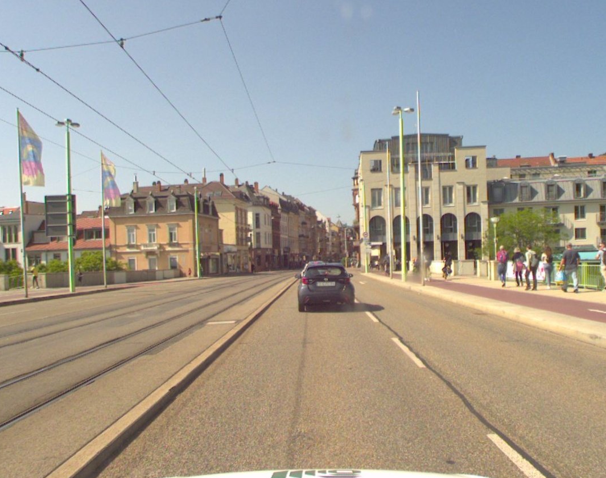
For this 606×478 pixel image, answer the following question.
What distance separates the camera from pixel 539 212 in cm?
6080

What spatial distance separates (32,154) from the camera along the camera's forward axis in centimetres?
2969

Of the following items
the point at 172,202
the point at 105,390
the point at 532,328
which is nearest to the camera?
the point at 105,390

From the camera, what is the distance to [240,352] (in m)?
9.28

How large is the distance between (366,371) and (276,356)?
1.88m

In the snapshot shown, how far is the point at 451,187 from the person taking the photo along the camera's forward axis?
67.1 meters

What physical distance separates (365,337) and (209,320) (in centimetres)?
499

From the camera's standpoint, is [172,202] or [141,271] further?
[172,202]

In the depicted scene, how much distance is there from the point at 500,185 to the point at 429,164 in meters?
8.85

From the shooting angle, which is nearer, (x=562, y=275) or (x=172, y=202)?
(x=562, y=275)

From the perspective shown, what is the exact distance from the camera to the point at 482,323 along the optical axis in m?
12.9

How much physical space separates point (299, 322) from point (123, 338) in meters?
4.39

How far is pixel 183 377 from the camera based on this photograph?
22.4 feet

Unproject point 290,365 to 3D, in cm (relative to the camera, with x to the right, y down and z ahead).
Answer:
(-18, 183, 800)

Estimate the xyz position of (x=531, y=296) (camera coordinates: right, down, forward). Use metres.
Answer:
(7.42, 1.87, 17.77)

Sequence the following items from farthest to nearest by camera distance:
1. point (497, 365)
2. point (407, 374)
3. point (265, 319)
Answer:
point (265, 319) → point (497, 365) → point (407, 374)

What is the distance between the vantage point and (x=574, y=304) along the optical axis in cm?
1472

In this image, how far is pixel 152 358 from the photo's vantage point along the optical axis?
8348 mm

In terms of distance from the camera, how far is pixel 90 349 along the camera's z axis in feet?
32.1

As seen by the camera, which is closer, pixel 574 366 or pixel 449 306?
pixel 574 366

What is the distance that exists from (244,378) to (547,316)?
7.99 metres

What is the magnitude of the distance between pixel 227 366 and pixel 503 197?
212ft

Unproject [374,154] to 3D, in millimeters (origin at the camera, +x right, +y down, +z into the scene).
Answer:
(8727, -10117, 67344)
